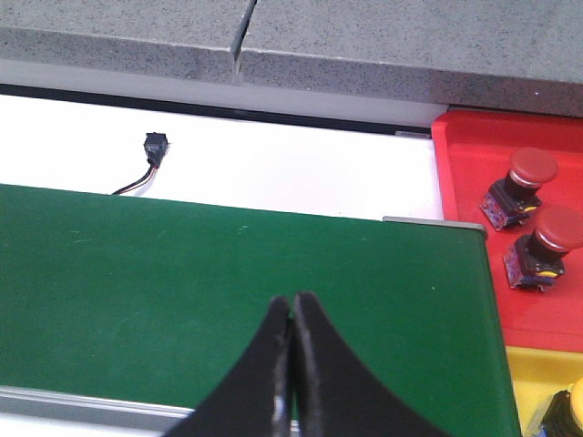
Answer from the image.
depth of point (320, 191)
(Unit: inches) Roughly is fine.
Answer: 18 in.
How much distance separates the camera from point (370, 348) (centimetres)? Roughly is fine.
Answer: 28 cm.
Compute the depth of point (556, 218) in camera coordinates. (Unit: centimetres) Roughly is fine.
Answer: 33 cm.
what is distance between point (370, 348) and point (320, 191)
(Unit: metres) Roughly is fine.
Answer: 0.20 m.
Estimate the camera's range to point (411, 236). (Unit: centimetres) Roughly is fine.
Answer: 33 cm.
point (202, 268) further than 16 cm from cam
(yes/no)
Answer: Yes.
